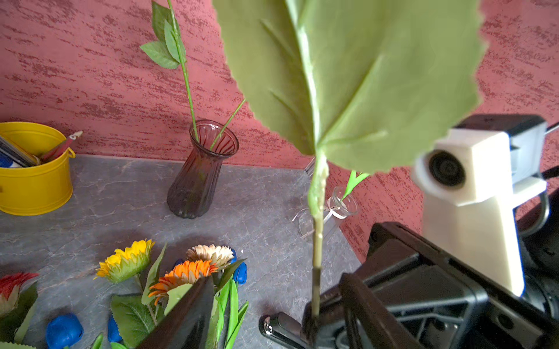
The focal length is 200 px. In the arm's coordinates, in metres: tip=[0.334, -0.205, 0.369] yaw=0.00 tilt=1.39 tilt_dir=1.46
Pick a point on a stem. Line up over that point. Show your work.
Stem: pixel (214, 142)
Going straight down, the gripper lands: below the picture
Offset right in the picture ≈ -0.054 m
Offset up in the picture ≈ 0.300 m
Picture right, in the arm's axes = (cos(yaw), sin(yaw)) = (cos(0.00), sin(0.00)) = (1.000, 0.000)
Picture up, in the arm's axes = (-sin(yaw), cos(yaw)) = (0.000, 1.000)
Move = offset right * picture right + offset up * picture up = -0.054 * (1.000, 0.000) + 0.300 * (0.000, 1.000) = (-0.054, 0.300) m
Target = tip + move = (0.334, -0.205) + (-0.054, 0.300) = (0.280, 0.095) m
Distance to move = sqrt((-0.054)^2 + 0.300^2) = 0.305 m
Lined up to begin with (within 0.02 m)? 0.305 >= 0.02, so no
